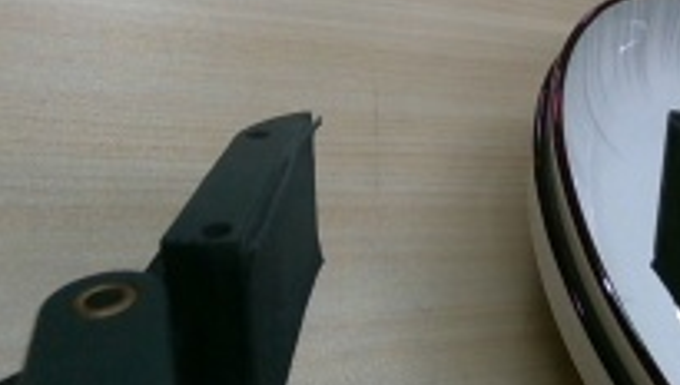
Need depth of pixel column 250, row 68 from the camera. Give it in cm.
18
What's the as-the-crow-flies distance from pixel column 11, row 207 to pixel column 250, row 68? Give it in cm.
6
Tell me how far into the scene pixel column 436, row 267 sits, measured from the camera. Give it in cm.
16
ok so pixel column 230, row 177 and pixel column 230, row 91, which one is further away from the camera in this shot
pixel column 230, row 91
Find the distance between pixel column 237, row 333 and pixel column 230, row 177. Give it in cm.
2
